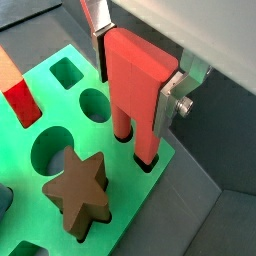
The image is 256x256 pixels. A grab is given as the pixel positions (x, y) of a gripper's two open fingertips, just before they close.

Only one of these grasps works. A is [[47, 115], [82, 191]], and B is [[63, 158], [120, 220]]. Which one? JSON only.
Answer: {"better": "B", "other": "finger_hits_object"}

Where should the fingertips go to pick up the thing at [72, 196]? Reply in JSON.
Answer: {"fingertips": [[49, 229], [117, 168]]}

